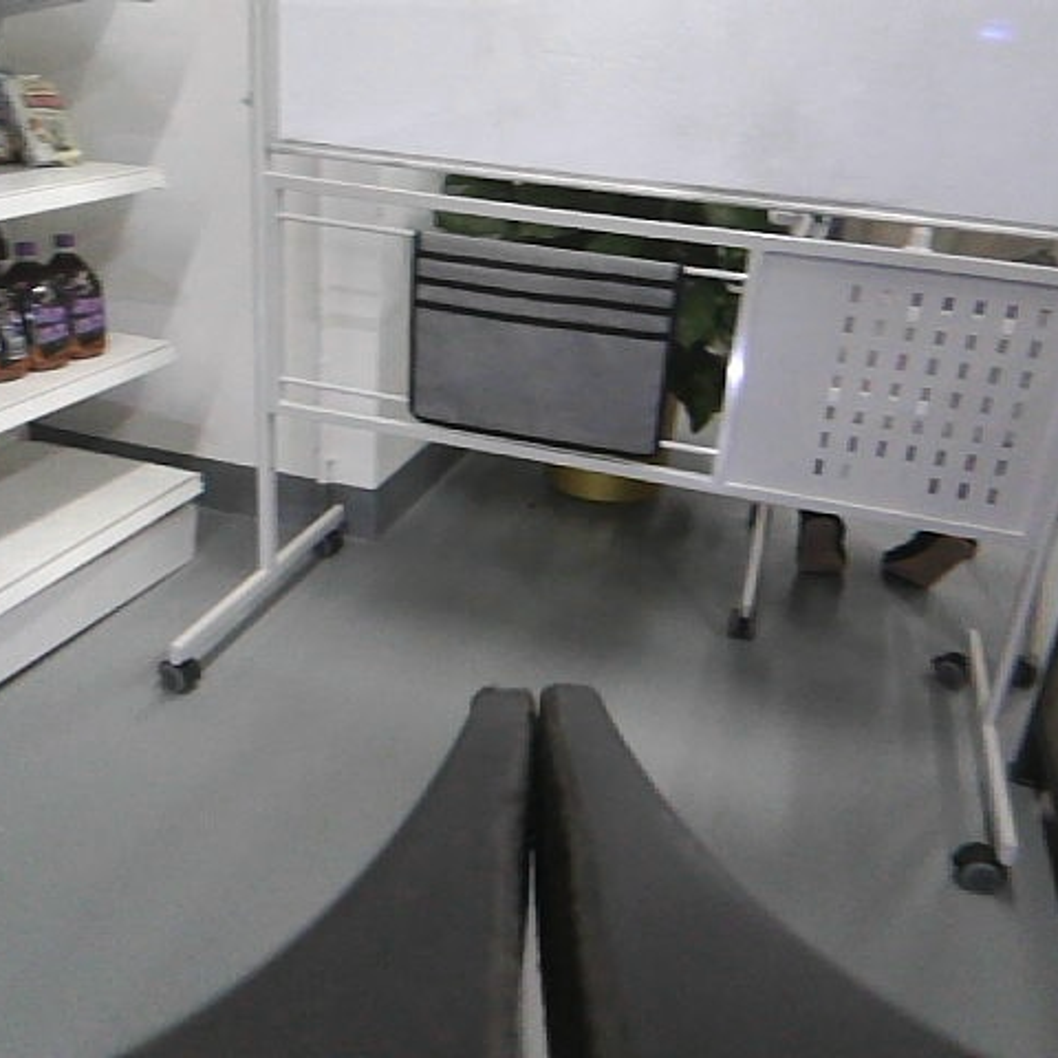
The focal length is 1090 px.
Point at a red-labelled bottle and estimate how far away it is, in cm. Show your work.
Pixel: (42, 307)
Edges: (21, 244), (57, 366)
Apparent size = √((57 − 21)² + (366 − 244)²) = 127 px
Actual size ≈ 20.6 cm
Depth = focal length × actual size ÷ apparent size = 1090 × 20.6 ÷ 127 = 176.8 cm
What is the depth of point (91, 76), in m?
2.06
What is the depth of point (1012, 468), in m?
1.50
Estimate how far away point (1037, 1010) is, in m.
1.28
